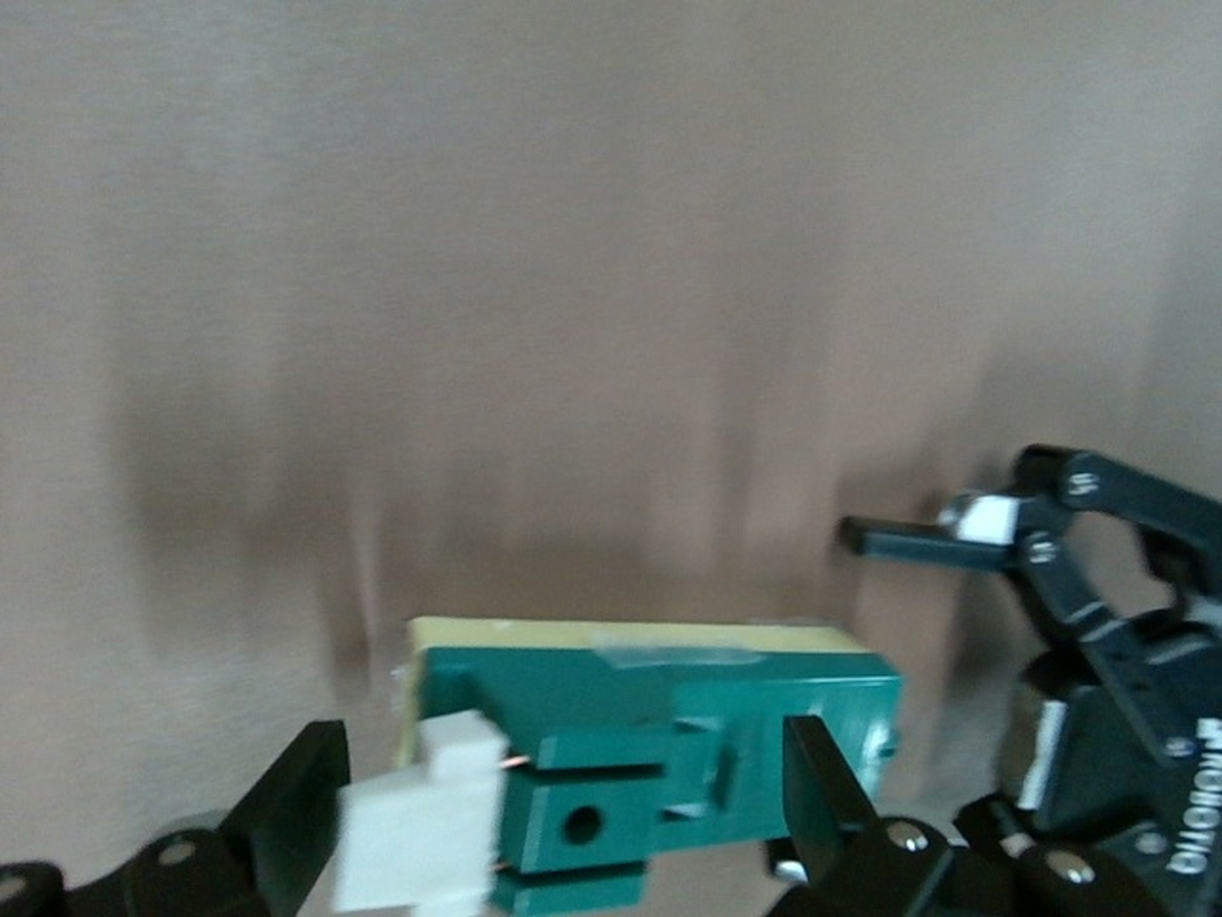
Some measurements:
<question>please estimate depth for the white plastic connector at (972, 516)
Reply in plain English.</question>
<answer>The white plastic connector at (972, 516) has a depth from the camera of 18.7 cm.</answer>
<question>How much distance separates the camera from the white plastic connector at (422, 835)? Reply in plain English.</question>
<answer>The distance from the camera to the white plastic connector at (422, 835) is 12.5 cm.</answer>
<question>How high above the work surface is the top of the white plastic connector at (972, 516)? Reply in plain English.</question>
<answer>The top of the white plastic connector at (972, 516) is 2.8 cm above the work surface.</answer>
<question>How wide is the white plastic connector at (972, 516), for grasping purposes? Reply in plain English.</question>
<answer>A gripper closing on the white plastic connector at (972, 516) needs an opening of about 1.2 cm.</answer>
